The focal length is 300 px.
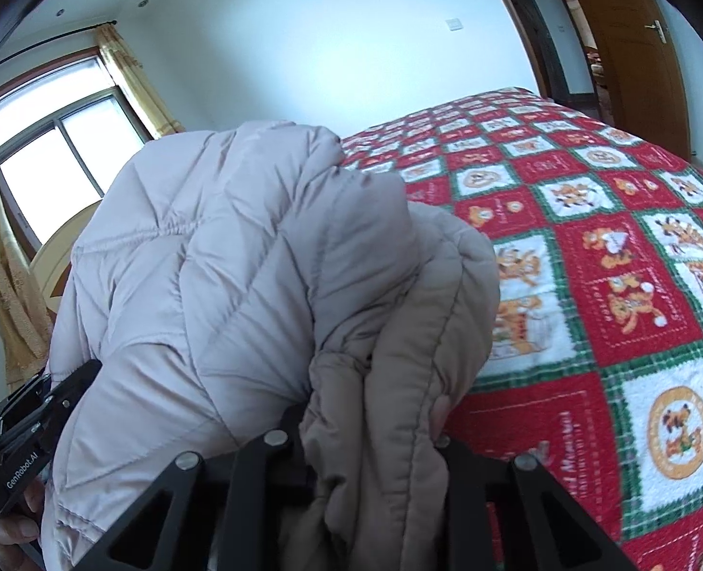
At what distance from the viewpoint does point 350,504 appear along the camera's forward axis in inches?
2.23

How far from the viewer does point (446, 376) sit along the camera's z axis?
8.2 centimetres

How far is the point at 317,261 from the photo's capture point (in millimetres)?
103

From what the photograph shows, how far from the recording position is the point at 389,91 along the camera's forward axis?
5.464ft

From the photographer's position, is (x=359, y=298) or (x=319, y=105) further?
(x=319, y=105)

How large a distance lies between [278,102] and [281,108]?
0.187 feet

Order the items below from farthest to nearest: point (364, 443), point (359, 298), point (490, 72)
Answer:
point (490, 72)
point (359, 298)
point (364, 443)

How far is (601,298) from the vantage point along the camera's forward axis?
14.3cm

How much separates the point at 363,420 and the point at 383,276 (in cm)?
4.7

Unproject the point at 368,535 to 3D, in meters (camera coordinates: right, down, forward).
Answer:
(0.004, 0.059, 0.051)

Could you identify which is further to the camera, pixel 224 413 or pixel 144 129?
pixel 144 129

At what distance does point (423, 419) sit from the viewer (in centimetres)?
7.2

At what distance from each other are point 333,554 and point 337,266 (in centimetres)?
9.1

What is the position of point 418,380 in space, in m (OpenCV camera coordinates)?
(0.019, 0.027, 0.080)

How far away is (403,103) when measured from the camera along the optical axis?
1.714m

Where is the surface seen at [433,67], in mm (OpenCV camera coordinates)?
(553, -1524, 1553)

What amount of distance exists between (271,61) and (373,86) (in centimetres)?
71.0

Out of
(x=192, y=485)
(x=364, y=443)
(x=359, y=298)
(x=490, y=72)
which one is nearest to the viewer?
(x=192, y=485)

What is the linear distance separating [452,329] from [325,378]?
0.043 metres

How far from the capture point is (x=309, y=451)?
6.8 centimetres

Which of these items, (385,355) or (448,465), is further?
(385,355)

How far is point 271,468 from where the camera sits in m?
0.064
